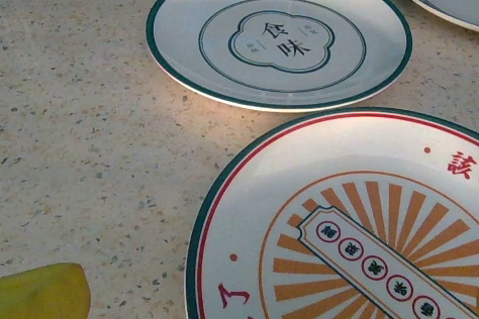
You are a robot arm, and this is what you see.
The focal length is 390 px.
Does the extended centerline of the gripper come within 4.3 centimetres of the green-rimmed plate seen at (263, 36)? (Y/N)
Y
How much farther forward along the tool axis is the green-rimmed plate seen at (263, 36) than the fingertips?
21.6 centimetres
